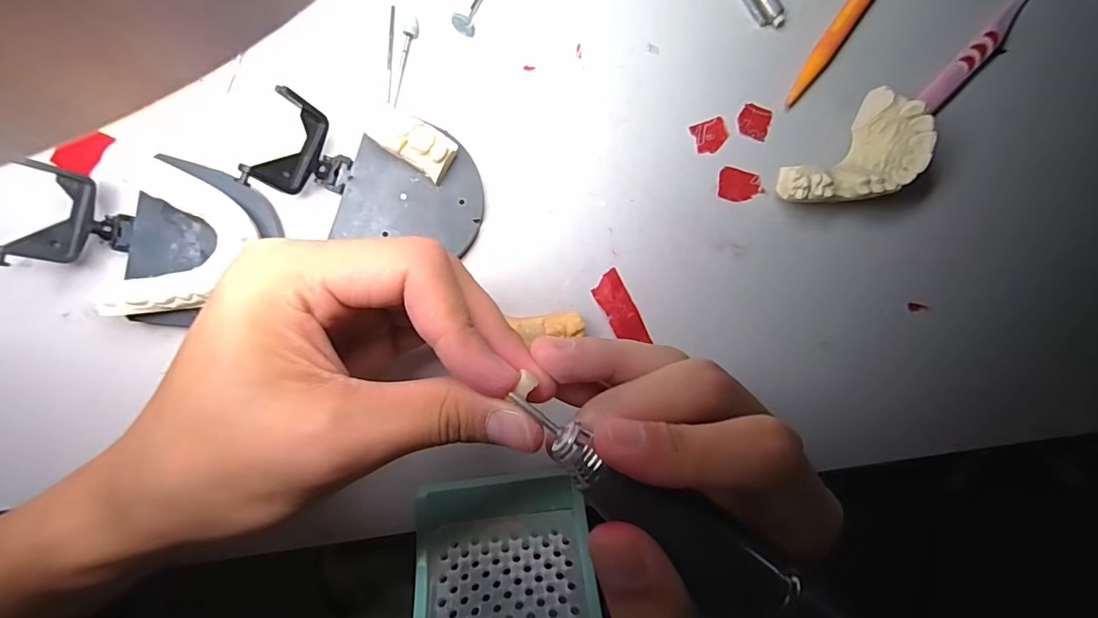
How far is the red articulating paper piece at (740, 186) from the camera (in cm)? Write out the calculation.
Endpoints: (717, 189), (763, 189)
Real size ≈ 2.2 cm
Size in the image = 763 - 717 = 46 px
Focal length ≈ 470 px
Depth = focal length × real size / size in the image = 470 × 2.2 / 46 = 22.5 cm
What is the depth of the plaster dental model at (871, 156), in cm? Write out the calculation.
Endpoints: (798, 202), (917, 99)
Real size ≈ 7.3 cm
Size in the image = √((917 - 798)² + (202 - 99)²) = 157 px
Depth = focal length × real size / size in the image = 470 × 7.3 / 157 = 21.9 cm
